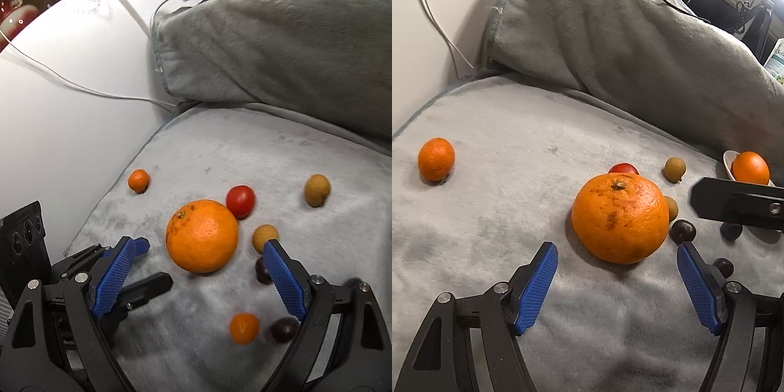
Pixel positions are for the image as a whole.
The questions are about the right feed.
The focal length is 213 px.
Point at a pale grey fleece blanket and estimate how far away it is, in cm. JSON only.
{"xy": [490, 201], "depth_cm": 14.4}
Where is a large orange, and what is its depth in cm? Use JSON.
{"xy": [620, 218], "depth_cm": 13.2}
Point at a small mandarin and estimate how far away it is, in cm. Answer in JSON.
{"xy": [436, 159], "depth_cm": 12.1}
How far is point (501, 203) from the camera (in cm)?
14.8
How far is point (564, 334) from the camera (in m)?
0.11
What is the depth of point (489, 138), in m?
0.18
